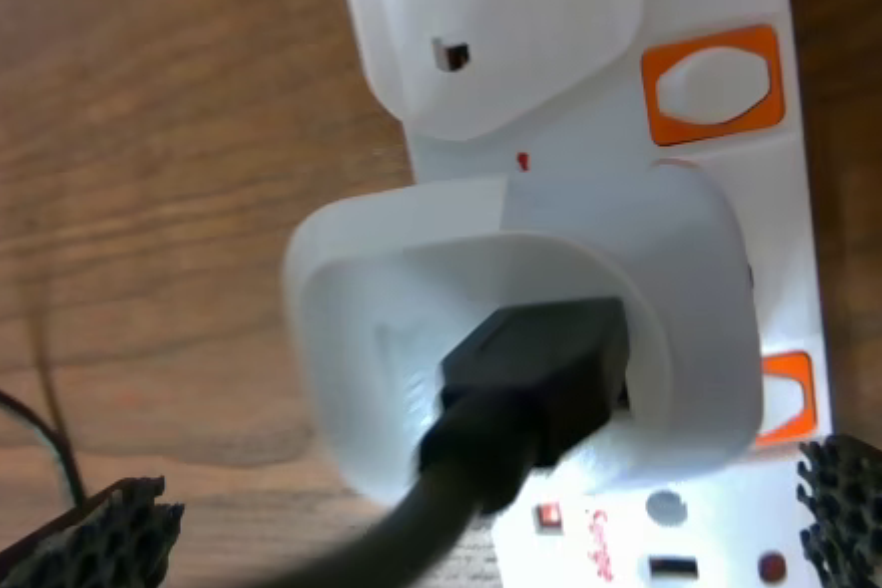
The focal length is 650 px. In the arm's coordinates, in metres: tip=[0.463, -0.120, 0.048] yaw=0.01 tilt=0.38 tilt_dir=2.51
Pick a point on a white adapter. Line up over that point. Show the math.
White adapter: at (387, 358)
Where the gripper would land: (539, 376)
Error right in the image ≈ -0.011 m
Error up in the image ≈ 0.023 m
Image right, in the arm's axes = (cos(yaw), sin(yaw)) = (cos(0.01), sin(0.01)) = (1.000, 0.010)
Image up, in the arm's axes = (-sin(yaw), cos(yaw)) = (-0.010, 1.000)
Move = error right × image right + error up × image up = -0.011 × (1.000, 0.010) + 0.023 × (-0.010, 1.000) = (-0.011, 0.023) m
Target = tip + move = (0.463, -0.120) + (-0.011, 0.023) = (0.452, -0.097) m
Distance to move = √((-0.011)² + 0.023²) = 0.025 m
Lined up to begin with (within 0.02 m)? 0.025 ≥ 0.02, so no
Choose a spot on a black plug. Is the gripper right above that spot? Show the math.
Black plug: at (540, 368)
Where the gripper would land: (539, 376)
Error right in the image ≈ 0.016 m
Error up in the image ≈ 0.034 m
Image right, in the arm's axes = (cos(yaw), sin(yaw)) = (cos(0.01), sin(0.01)) = (1.000, 0.010)
Image up, in the arm's axes = (-sin(yaw), cos(yaw)) = (-0.010, 1.000)
Move = error right × image right + error up × image up = 0.016 × (1.000, 0.010) + 0.034 × (-0.010, 1.000) = (0.016, 0.034) m
Target = tip + move = (0.463, -0.120) + (0.016, 0.034) = (0.479, -0.086) m
Distance to move = √(0.016² + 0.034²) = 0.038 m
Lined up (within 0.02 m)? 0.038 ≥ 0.02, so no
